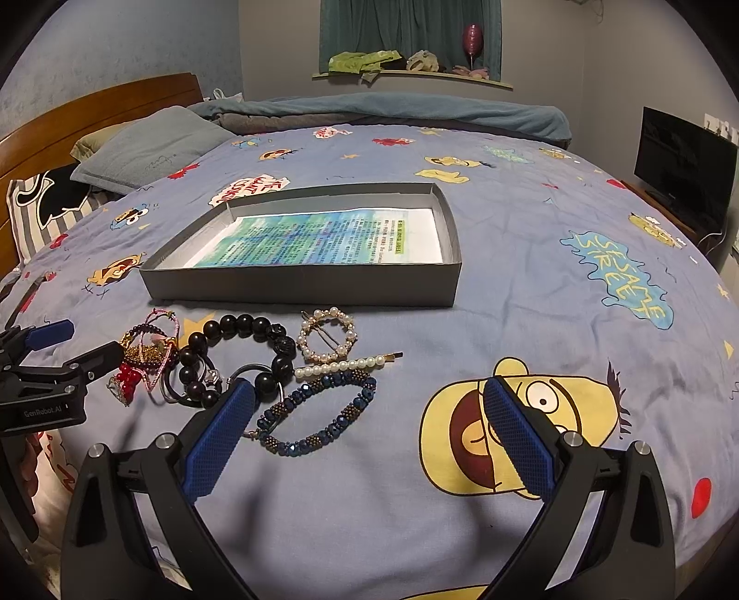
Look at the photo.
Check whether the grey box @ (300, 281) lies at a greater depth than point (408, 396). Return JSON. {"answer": true}
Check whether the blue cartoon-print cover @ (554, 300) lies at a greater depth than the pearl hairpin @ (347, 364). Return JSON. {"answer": true}
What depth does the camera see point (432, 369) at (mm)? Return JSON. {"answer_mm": 163}
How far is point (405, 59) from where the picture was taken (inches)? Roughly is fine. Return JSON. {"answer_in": 67}
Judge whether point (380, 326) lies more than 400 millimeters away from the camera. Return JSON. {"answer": false}
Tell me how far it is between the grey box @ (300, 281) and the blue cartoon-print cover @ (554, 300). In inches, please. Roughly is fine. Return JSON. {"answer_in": 8}
